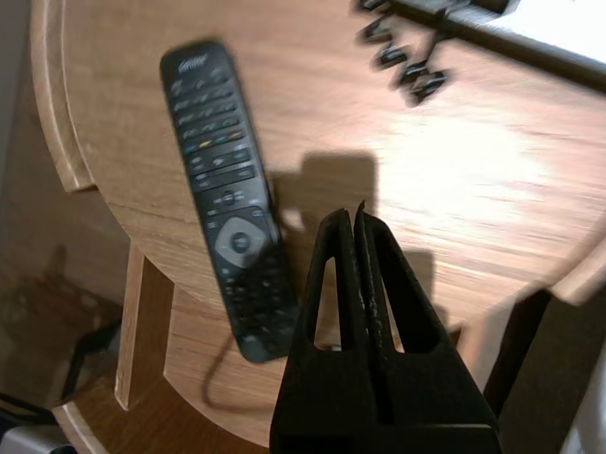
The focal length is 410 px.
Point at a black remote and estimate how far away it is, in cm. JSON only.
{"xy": [215, 133], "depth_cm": 24.7}
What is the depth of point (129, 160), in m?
0.270
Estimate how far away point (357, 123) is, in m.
0.245
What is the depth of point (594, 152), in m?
0.224
